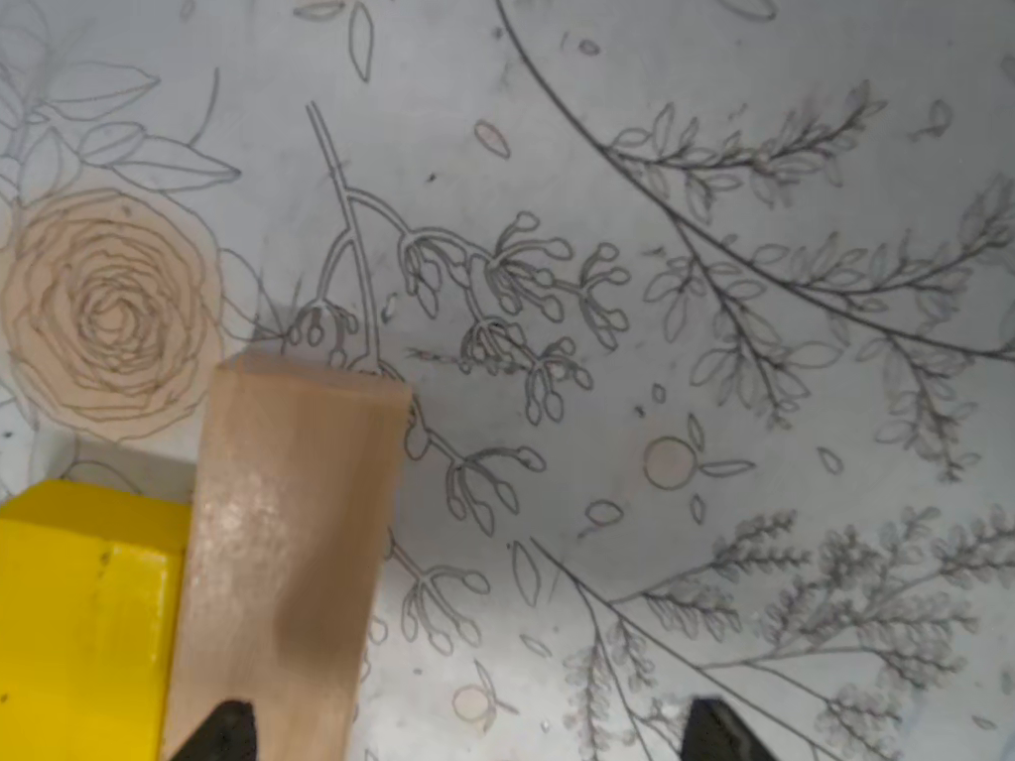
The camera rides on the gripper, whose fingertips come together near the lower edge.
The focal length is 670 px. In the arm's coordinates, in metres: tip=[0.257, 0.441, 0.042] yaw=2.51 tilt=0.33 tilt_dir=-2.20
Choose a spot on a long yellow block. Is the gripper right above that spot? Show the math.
Long yellow block: pixel (85, 549)
Going straight down, the gripper lands at: (474, 639)
Offset right in the image ≈ -0.060 m
Offset up in the image ≈ 0.022 m
Image right, in the arm's axes = (cos(yaw), sin(yaw)) = (cos(2.51), sin(2.51)) = (-0.807, 0.590)
Image up, in the arm's axes = (-sin(yaw), cos(yaw)) = (-0.590, -0.807)
Move = offset right * image right + offset up * image up = -0.060 * (-0.807, 0.590) + 0.022 * (-0.590, -0.807) = (0.035, -0.053) m
Goal = tip + move = (0.257, 0.441) + (0.035, -0.053) = (0.292, 0.388) m
Distance to move = sqrt(0.035^2 + (-0.053)^2) = 0.064 m
Lined up (within 0.02 m)? 0.064 >= 0.02, so no
